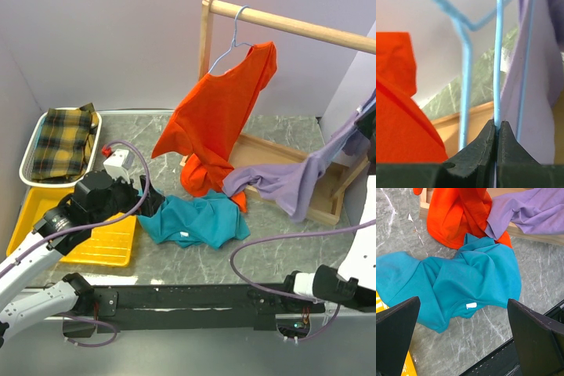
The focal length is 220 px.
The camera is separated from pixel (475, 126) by 649 millimeters.
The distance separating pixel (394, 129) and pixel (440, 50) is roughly 291 millimeters.
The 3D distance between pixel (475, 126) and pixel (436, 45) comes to 260 millimeters.
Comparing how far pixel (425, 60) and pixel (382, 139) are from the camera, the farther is pixel (425, 60).
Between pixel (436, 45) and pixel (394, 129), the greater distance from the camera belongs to pixel (436, 45).
